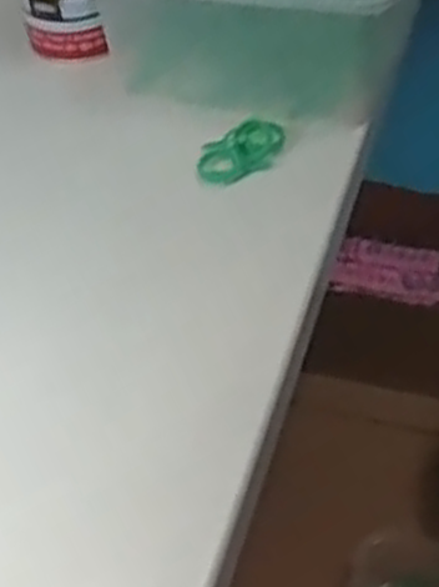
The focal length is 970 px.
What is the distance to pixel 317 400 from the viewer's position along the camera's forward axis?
0.738 metres

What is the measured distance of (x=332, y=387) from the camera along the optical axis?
0.738 m

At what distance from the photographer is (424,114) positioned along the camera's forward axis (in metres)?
2.169

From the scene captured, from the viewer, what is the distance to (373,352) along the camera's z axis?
0.728 meters

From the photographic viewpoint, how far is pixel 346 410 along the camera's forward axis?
73.1 centimetres

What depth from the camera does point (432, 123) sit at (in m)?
2.166

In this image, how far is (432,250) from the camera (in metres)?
1.421

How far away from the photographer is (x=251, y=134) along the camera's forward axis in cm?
53.6

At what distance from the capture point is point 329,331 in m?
0.735
